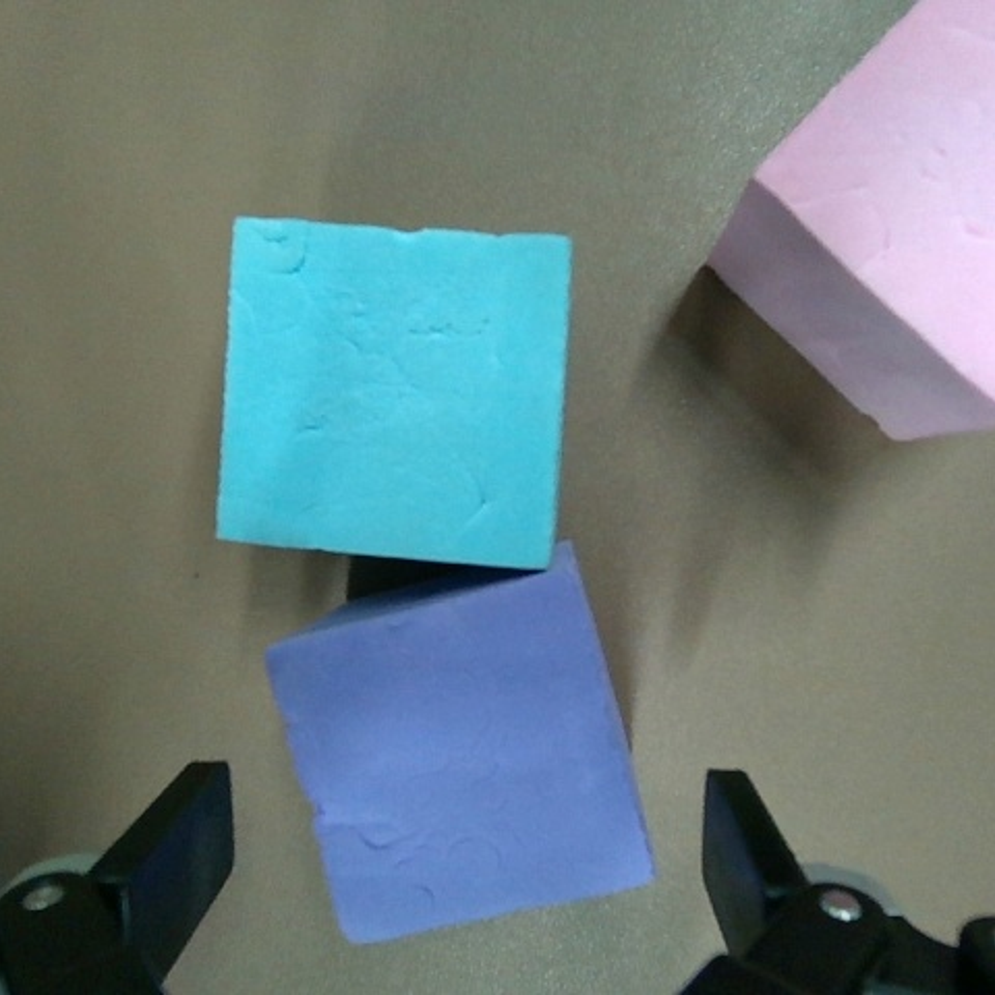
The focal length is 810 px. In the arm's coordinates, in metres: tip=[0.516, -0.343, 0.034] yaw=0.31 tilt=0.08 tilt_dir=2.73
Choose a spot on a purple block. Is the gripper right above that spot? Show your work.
Purple block: pixel (463, 757)
Going straight down, the gripper lands at: (470, 810)
Error right in the image: about 0.001 m
Error up in the image: about 0.017 m
Image right, in the arm's axes = (cos(yaw), sin(yaw)) = (cos(0.31), sin(0.31)) = (0.952, 0.305)
Image up, in the arm's axes = (-sin(yaw), cos(yaw)) = (-0.305, 0.952)
Move = error right * image right + error up * image up = 0.001 * (0.952, 0.305) + 0.017 * (-0.305, 0.952) = (-0.004, 0.016) m
New position = tip + move = (0.516, -0.343) + (-0.004, 0.016) = (0.512, -0.327) m
Length of the move = sqrt((-0.004)^2 + 0.016^2) = 0.016 m
Lined up (within 0.02 m)? 0.016 < 0.02, so yes
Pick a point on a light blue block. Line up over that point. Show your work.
Light blue block: pixel (394, 394)
Going straight down, the gripper lands at: (470, 810)
Error right in the image: about -0.010 m
Error up in the image: about 0.083 m
Image right, in the arm's axes = (cos(yaw), sin(yaw)) = (cos(0.31), sin(0.31)) = (0.952, 0.305)
Image up, in the arm's axes = (-sin(yaw), cos(yaw)) = (-0.305, 0.952)
Move = error right * image right + error up * image up = -0.010 * (0.952, 0.305) + 0.083 * (-0.305, 0.952) = (-0.035, 0.076) m
New position = tip + move = (0.516, -0.343) + (-0.035, 0.076) = (0.481, -0.267) m
Length of the move = sqrt((-0.035)^2 + 0.076^2) = 0.084 m
Already lined up (within 0.02 m)? 0.084 >= 0.02, so no
